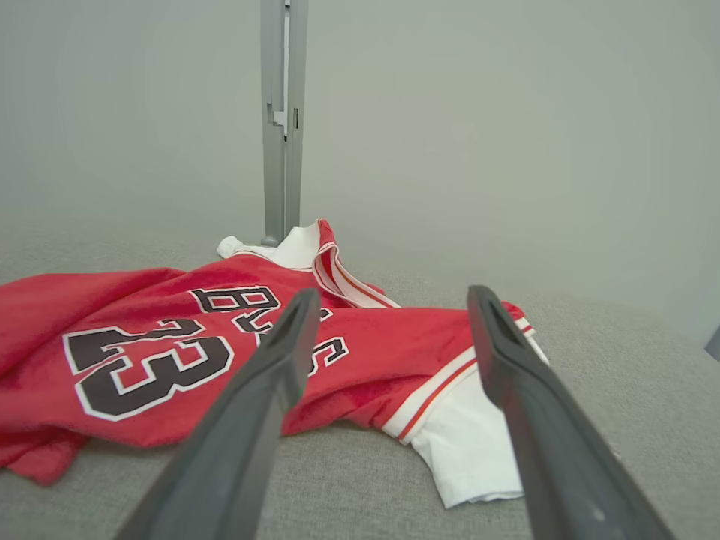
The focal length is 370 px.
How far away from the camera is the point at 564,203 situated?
0.67 metres

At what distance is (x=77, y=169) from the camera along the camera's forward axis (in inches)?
31.33

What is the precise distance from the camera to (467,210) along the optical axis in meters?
0.70

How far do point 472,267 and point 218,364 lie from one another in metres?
0.61

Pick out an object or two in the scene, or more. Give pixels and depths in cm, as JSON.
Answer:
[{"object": "jersey", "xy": [148, 352], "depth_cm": 23.7}]

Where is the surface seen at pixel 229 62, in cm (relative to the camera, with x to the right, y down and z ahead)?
(-22.8, -36.5, 65.9)

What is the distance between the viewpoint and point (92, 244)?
1.395ft

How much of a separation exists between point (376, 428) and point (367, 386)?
0.03m

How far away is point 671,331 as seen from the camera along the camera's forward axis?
0.42 m

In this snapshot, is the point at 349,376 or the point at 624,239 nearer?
the point at 349,376

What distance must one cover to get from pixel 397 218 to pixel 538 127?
29.7 centimetres

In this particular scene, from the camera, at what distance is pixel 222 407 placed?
0.07 metres

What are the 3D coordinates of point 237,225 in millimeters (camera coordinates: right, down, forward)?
(-258, -94, 800)

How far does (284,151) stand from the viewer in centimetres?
71.5

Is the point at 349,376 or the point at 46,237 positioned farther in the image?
the point at 46,237

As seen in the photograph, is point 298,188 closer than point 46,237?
No

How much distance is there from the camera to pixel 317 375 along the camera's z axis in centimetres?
24.3

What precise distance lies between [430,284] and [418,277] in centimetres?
2.2
